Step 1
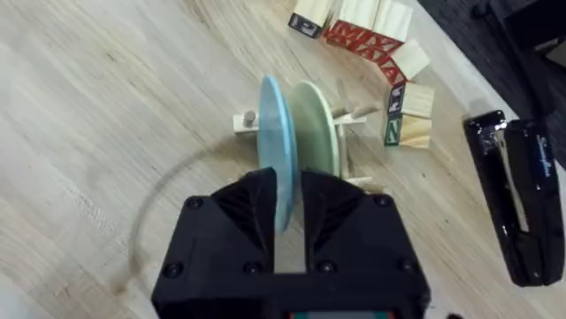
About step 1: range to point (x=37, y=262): 27.7 centimetres
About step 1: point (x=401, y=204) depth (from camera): 32.8 centimetres
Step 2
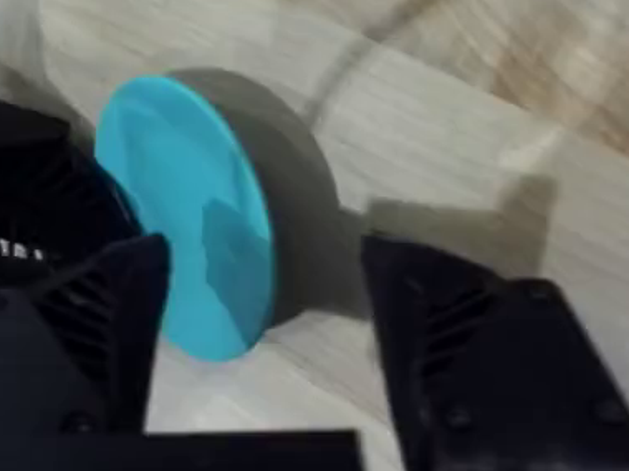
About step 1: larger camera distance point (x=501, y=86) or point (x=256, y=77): point (x=501, y=86)
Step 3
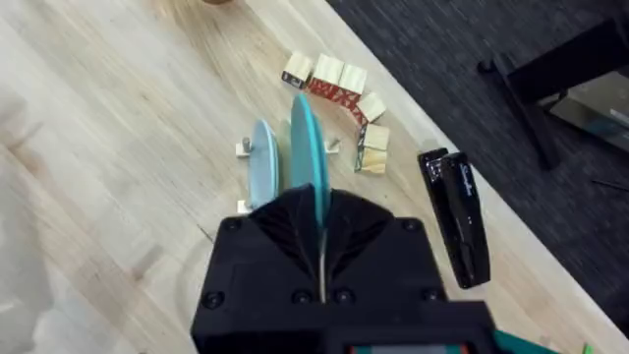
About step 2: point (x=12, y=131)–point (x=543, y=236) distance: 20.6 centimetres
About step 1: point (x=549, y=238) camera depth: 29.8 centimetres
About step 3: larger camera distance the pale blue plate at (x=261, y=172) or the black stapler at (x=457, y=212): the black stapler
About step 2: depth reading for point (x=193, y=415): 29.9 centimetres
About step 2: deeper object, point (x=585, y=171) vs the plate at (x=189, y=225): the plate at (x=189, y=225)
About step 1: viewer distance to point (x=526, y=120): 28.6 centimetres
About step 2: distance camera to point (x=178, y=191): 23.6 centimetres
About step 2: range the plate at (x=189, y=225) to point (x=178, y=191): 1.5 centimetres
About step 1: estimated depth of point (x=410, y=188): 32.9 centimetres
